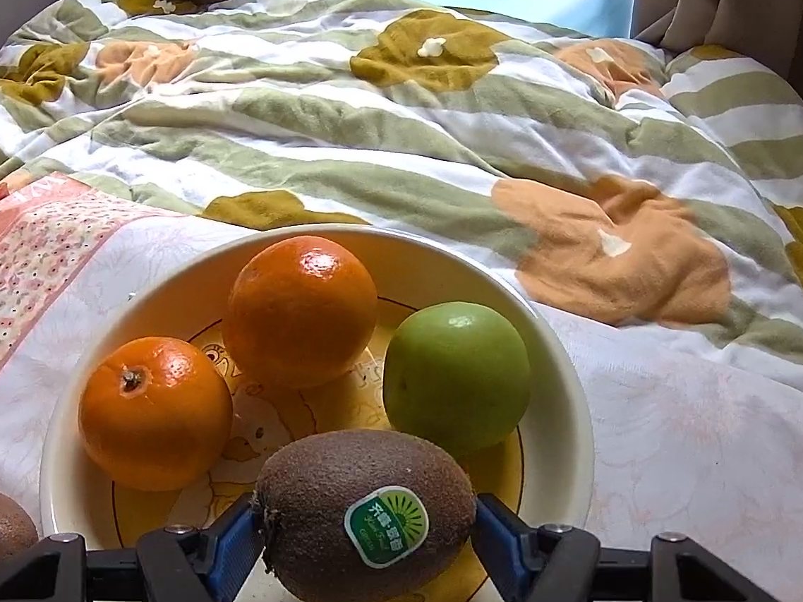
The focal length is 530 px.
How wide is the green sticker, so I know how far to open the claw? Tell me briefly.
About 1.8 cm, judging by the image.
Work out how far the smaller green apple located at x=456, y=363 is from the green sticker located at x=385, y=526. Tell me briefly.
Roughly 6.8 cm.
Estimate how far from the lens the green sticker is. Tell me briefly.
Maybe 11.2 cm.
